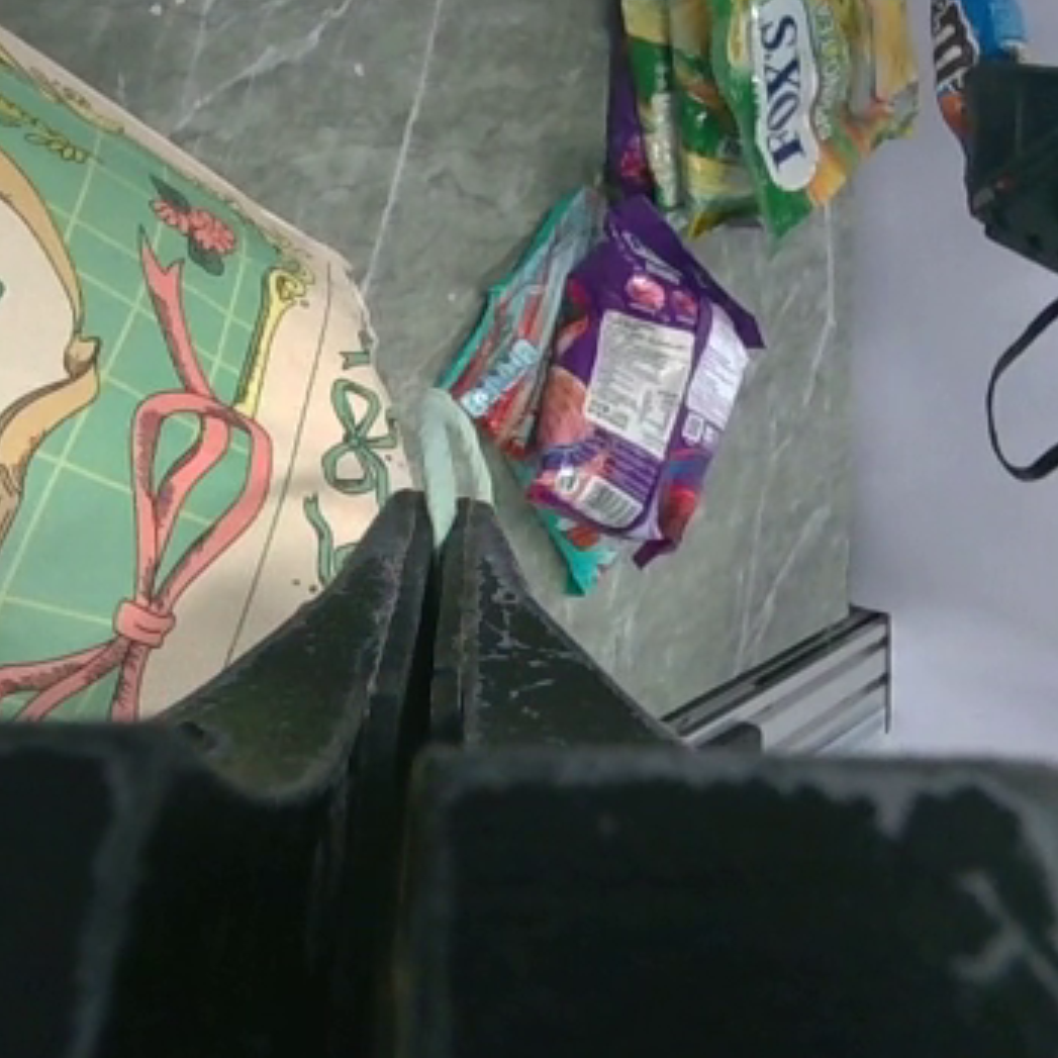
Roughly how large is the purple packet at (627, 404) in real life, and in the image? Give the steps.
Physical span: about 13.7 cm
Edges: (580, 522), (688, 255)
Apparent span = sqrt((688 - 580)^2 + (522 - 255)^2) = 288 px
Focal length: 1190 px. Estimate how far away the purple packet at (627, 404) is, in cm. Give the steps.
Depth = focal length * physical span / apparent span = 1190 * 13.7 / 288 = 56.6 cm
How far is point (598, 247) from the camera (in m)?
0.536
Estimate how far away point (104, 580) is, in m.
0.218
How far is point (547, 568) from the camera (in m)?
0.594
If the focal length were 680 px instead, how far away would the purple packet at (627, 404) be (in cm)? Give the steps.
Depth = focal length * physical span / apparent span = 680 * 13.7 / 288 = 32.3 cm
